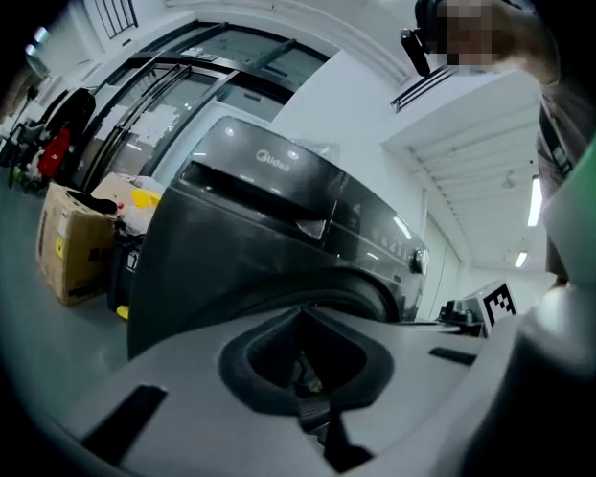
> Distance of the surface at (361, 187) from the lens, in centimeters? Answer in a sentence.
The surface at (361, 187) has a depth from the camera of 21.9 centimeters.
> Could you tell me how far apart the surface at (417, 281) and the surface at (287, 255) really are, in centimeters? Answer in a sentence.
Measured in 3D, the distance from the surface at (417, 281) to the surface at (287, 255) is 34.4 centimeters.
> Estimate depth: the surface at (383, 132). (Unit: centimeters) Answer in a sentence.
From the lens, the surface at (383, 132) is about 147.4 centimeters away.
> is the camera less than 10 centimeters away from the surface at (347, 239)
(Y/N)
N
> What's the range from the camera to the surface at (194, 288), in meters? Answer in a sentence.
The surface at (194, 288) has a depth from the camera of 0.138 meters.
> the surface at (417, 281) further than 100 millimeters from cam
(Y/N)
Y
